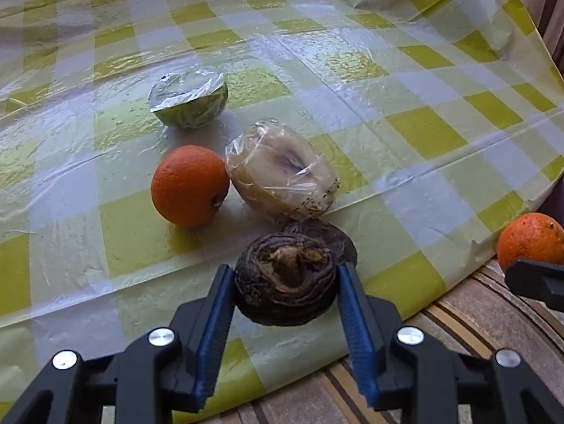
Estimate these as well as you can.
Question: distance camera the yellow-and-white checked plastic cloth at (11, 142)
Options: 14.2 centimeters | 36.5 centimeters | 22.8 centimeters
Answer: 22.8 centimeters

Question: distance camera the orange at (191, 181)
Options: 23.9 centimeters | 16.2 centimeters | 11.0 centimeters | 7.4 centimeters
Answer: 16.2 centimeters

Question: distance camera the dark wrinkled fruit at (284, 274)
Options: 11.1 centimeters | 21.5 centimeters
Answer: 11.1 centimeters

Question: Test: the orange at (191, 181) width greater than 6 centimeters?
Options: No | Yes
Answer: No

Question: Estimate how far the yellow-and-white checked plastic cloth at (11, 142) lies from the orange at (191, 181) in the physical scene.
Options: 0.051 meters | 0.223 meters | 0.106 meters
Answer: 0.223 meters

